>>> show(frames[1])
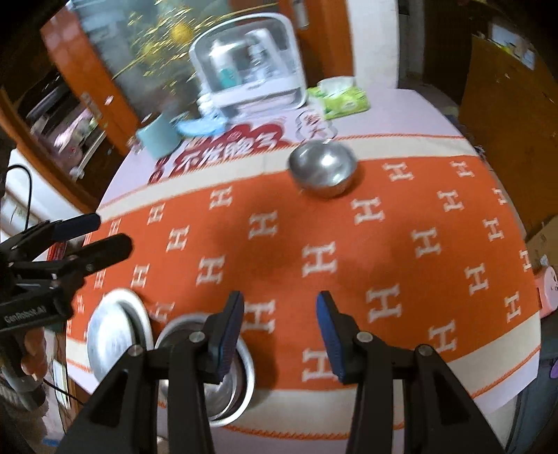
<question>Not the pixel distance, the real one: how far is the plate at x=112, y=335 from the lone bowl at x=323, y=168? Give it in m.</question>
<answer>about 0.51m</answer>
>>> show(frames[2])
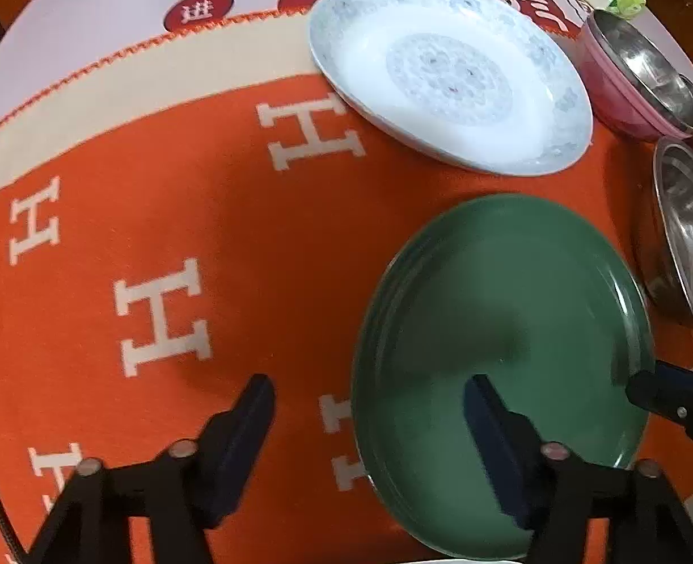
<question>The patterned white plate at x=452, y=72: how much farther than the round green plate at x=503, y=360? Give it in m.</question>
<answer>about 0.03m</answer>
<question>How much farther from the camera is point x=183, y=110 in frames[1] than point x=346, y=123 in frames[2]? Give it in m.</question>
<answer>0.47m</answer>
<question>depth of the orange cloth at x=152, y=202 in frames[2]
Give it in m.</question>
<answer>about 0.15m</answer>
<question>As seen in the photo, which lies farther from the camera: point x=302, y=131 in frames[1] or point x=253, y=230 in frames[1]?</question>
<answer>point x=302, y=131 in frames[1]</answer>
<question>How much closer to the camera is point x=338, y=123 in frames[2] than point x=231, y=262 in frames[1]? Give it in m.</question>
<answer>0.16m</answer>
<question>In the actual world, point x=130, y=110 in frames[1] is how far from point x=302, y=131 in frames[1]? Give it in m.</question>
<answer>about 0.66m</answer>
